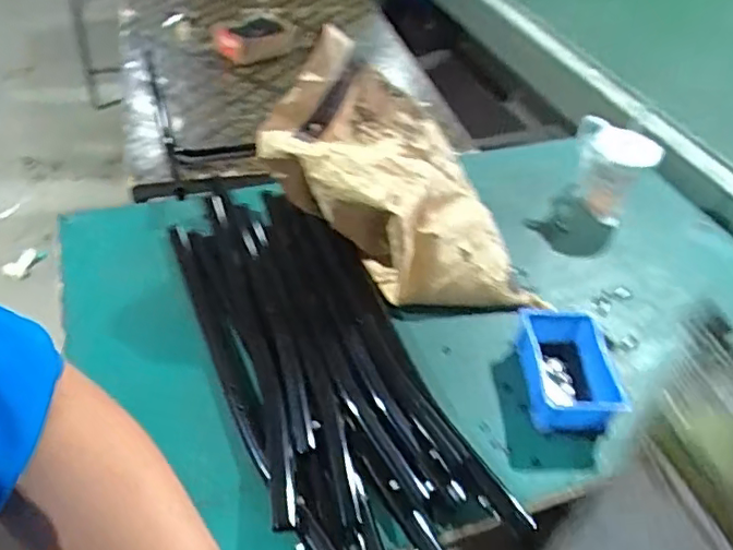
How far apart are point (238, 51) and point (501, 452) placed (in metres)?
1.009

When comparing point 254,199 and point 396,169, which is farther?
point 254,199

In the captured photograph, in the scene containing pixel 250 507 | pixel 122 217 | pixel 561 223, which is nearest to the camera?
pixel 250 507

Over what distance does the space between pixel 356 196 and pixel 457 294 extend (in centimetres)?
20.8

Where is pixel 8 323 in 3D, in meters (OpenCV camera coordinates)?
(-0.196, 0.027, 0.338)

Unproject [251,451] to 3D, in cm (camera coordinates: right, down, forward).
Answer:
(-12.3, 18.8, 66.2)

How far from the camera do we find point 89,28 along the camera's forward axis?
254.4 cm

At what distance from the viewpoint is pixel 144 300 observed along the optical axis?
80.9 centimetres

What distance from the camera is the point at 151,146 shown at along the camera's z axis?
1.074 metres

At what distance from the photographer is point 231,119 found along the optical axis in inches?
46.62

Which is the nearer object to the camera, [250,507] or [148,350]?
[250,507]

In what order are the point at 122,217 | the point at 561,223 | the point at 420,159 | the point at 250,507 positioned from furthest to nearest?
the point at 561,223, the point at 122,217, the point at 420,159, the point at 250,507

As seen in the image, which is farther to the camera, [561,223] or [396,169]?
[561,223]

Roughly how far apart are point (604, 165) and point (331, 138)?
1.644 ft

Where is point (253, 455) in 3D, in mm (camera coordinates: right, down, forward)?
(-120, 192, 659)

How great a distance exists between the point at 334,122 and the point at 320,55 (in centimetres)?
8.4

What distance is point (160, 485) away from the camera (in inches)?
13.66

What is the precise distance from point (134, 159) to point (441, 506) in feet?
2.648

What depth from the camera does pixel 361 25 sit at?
6.197ft

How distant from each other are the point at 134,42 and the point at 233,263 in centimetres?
75.3

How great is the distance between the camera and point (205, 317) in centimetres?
77.8

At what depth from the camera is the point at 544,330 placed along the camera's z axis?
79.7 centimetres

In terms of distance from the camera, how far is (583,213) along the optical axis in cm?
104.5
